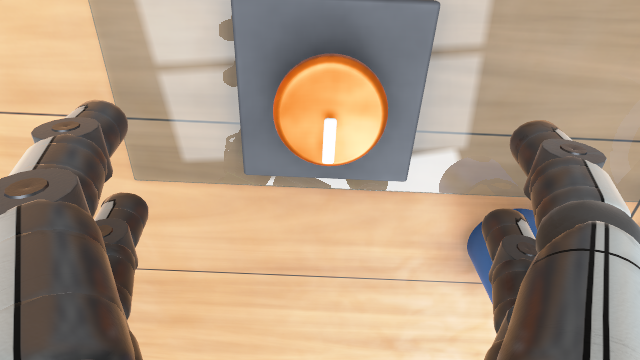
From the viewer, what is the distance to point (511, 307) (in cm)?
10.2

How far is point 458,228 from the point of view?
268 millimetres

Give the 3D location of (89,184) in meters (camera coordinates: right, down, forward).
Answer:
(-0.054, 0.001, 0.085)

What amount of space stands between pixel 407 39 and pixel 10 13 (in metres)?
0.212

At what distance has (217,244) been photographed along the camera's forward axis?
0.279m

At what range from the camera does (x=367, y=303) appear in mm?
311

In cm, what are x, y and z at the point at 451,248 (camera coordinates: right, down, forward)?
(10.0, 5.2, 27.8)

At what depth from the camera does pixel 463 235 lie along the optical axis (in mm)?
271

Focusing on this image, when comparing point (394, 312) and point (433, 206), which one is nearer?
point (433, 206)

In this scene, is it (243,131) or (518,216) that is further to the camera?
(243,131)

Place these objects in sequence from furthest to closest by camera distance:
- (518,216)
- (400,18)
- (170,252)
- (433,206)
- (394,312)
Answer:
(394,312), (170,252), (433,206), (400,18), (518,216)

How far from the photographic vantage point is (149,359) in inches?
14.06

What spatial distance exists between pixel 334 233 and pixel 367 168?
74mm

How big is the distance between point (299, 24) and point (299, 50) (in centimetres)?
1.2

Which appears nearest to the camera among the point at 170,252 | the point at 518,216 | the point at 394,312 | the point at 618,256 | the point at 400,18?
the point at 618,256

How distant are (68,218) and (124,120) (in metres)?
0.065

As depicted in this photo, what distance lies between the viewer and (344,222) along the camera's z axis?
0.266m

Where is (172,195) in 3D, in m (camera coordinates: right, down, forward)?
(-0.104, 0.011, 0.256)

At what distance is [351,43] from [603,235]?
5.64 inches

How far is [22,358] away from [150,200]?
233 millimetres

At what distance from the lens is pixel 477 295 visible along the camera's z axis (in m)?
0.304

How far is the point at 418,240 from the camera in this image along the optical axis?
27.4 centimetres

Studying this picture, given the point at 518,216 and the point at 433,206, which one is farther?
the point at 433,206
